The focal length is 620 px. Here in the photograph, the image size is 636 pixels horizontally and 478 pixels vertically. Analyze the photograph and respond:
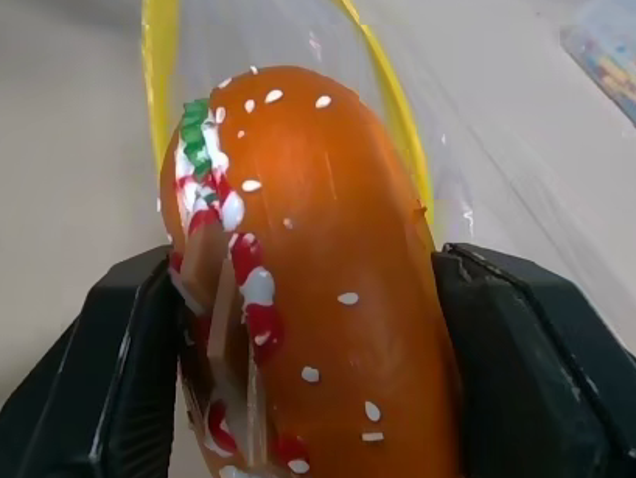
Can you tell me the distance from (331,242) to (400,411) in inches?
0.80

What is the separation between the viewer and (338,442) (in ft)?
0.233

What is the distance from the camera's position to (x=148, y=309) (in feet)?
0.240

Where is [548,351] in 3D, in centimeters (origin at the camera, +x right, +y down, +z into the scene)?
(2.4, 1.2, 6.8)

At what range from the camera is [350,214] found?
73 mm

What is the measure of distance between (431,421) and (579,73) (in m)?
0.430

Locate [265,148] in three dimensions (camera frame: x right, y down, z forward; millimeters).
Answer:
(-7, -11, 74)

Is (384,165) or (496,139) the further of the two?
(496,139)

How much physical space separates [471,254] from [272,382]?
34mm

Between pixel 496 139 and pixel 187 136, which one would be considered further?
pixel 496 139

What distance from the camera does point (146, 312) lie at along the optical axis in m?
0.072

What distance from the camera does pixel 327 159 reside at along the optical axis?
0.074m

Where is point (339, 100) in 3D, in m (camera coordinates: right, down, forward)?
(0.003, -0.018, 0.081)

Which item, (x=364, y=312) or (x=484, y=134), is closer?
(x=364, y=312)

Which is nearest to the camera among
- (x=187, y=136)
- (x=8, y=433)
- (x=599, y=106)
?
(x=8, y=433)

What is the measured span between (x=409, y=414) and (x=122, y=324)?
34mm

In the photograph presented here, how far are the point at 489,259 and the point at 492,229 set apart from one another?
19.8 cm

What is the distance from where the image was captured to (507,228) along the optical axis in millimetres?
283

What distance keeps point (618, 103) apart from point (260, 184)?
0.434 m

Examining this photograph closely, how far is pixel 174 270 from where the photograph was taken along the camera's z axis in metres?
0.080

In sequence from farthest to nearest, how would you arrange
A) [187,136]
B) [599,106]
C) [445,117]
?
[599,106]
[445,117]
[187,136]

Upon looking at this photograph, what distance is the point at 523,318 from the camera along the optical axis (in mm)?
71

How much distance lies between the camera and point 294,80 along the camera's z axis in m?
0.082
